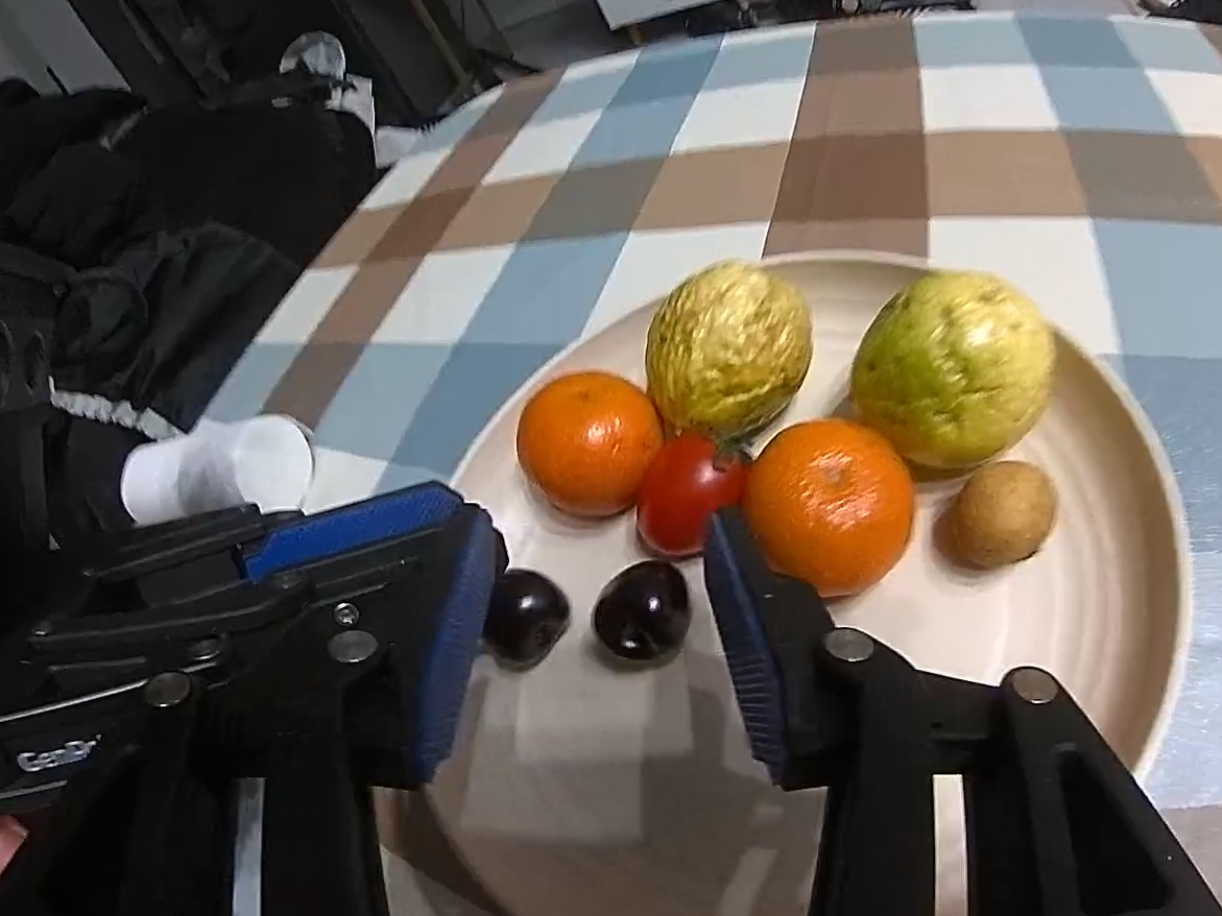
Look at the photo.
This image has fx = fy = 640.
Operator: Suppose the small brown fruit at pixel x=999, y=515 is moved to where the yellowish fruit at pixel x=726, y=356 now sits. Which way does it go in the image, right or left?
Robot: left
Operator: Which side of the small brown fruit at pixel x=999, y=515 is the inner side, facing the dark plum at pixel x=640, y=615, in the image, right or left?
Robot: left
